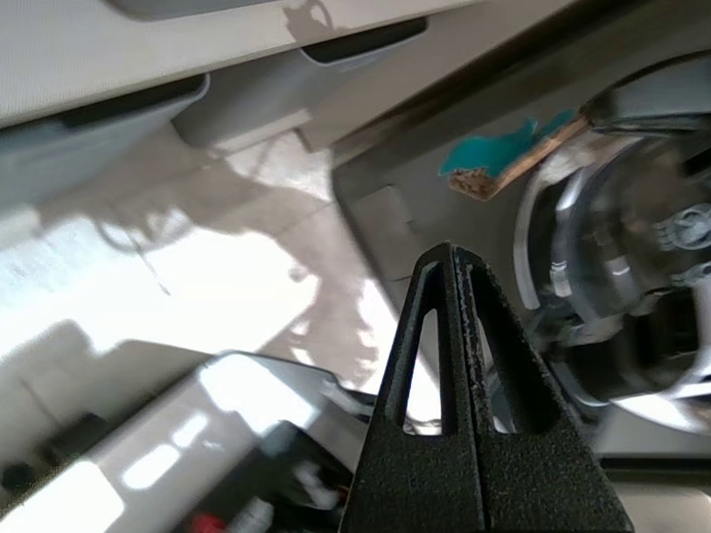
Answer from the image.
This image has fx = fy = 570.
[request] Tell me how much more distant the spot at pixel (591,74) is than the spot at pixel (186,438). Reply in plain English.
[reply] Looks like 0.147m.
[request] I'd like to know the distance between the spot at pixel (175,348) and the spot at pixel (579,69). Reply in plain English.
[reply] Roughly 0.641m.
[request] If you measured straight from the spot at pixel (280,450) to the spot at pixel (186,438) with a ruler, what would you get? Reply in plain English.
[reply] I get 0.105m.
[request] Work out how far the spot at pixel (361,134) is from the camera's viewpoint. Reply in plain English.
[reply] It's 0.979m away.
[request] What's the as-the-crow-flies distance from the spot at pixel (361,134) to the spot at pixel (255,279)? Reply in plain English.
[reply] Estimated: 0.301m.
[request] depth from camera for the spot at pixel (175,348)
Reply in plain English.
[reply] About 0.807m from the camera.
[request] Let me know the depth of the spot at pixel (579,69). Reply in plain English.
[reply] Maybe 0.688m.
[request] Which is closer to where the photo was taken from, the spot at pixel (255,279) or the spot at pixel (280,450)? Reply in plain English.
[reply] Should be the spot at pixel (280,450).
